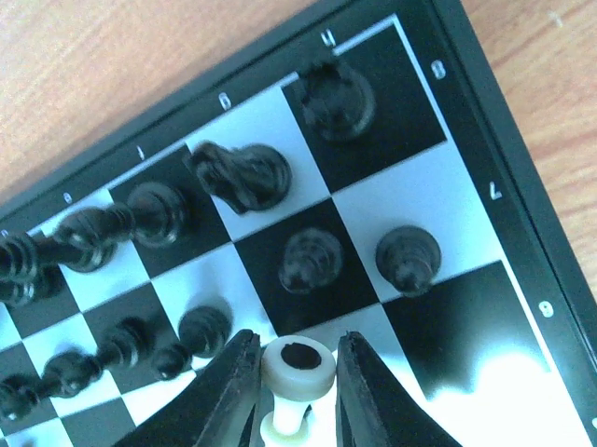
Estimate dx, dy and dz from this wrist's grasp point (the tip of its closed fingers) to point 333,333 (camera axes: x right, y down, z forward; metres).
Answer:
(0.008, -0.001, 0.006)

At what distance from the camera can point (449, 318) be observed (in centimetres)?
9.4

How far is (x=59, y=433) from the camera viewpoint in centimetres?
13.4

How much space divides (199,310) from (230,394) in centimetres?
4.8

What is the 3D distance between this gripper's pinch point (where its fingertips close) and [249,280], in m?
0.024

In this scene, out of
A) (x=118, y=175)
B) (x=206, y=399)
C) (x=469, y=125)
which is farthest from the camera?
(x=118, y=175)

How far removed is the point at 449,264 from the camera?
9.2 centimetres

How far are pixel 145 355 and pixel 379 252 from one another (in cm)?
8.3

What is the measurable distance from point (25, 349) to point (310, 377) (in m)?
0.114

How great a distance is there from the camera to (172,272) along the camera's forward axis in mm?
112

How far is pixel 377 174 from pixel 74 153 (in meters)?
0.113

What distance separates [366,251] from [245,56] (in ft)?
0.201

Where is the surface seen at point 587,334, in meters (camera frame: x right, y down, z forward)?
(0.070, 0.027, 0.087)

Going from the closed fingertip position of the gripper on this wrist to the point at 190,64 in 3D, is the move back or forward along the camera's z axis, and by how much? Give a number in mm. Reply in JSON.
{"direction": "forward", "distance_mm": 23}

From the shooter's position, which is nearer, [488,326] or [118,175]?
[488,326]

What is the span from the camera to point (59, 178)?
11.7 centimetres

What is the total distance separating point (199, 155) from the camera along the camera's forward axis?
72 mm

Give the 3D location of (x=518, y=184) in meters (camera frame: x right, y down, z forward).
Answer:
(0.052, -0.009, 0.086)

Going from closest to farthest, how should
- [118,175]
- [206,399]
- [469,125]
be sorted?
[206,399] → [469,125] → [118,175]

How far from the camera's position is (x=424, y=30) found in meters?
0.086

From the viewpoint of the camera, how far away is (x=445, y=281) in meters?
0.093

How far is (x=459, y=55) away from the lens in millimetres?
85

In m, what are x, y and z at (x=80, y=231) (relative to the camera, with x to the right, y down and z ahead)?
(-0.047, 0.002, 0.078)

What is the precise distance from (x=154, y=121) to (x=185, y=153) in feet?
0.043

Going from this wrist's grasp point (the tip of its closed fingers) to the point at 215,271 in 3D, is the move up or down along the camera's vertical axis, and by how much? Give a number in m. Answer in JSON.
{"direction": "up", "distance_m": 0.018}

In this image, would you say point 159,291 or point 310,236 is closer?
point 310,236
